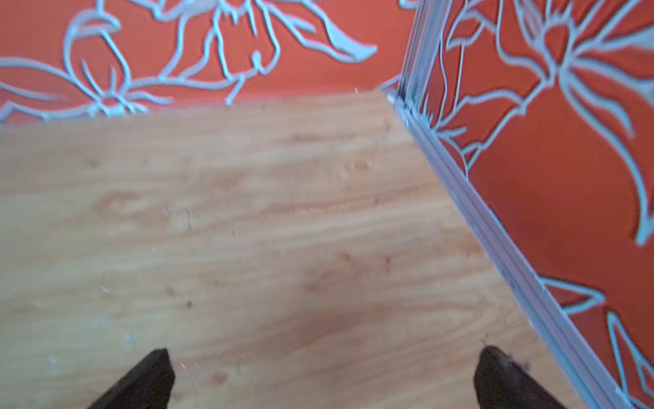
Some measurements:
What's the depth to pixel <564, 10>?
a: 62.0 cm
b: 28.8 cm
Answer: b
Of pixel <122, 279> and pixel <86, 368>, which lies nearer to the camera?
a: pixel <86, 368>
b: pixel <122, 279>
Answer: a
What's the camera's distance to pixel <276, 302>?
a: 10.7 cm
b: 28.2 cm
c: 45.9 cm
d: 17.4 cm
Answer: b
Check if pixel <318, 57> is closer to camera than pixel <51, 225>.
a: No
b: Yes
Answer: a
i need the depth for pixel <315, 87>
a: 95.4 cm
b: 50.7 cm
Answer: b
